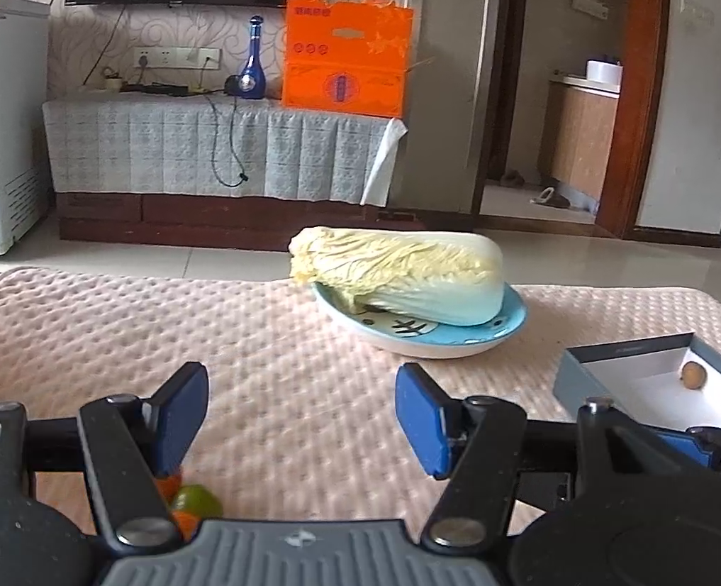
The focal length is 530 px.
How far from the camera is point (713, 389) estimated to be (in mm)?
419

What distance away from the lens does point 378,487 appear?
310 millimetres

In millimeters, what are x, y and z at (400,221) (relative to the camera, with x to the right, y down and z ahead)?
(165, -291, 2161)

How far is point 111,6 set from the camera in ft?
5.658

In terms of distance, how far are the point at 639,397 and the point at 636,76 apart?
2.615 meters

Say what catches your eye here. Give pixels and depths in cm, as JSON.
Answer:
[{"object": "box", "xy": [652, 382], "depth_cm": 44.1}, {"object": "green fruit", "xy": [196, 499], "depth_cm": 25.1}]

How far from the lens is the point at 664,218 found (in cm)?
267.5

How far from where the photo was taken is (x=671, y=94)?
2.337 meters

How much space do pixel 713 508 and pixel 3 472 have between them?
0.105m

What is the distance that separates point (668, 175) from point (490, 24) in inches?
54.23

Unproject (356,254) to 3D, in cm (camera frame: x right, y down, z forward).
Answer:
(-0.4, -3.5, 47.5)

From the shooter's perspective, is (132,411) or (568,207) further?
(568,207)

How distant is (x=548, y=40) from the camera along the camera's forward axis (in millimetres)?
3274

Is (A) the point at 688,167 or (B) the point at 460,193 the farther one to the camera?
(A) the point at 688,167

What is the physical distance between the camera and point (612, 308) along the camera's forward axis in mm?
600

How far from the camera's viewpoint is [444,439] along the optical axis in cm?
11.4

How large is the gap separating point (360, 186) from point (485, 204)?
1.315 m

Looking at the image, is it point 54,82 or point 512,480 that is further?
point 54,82
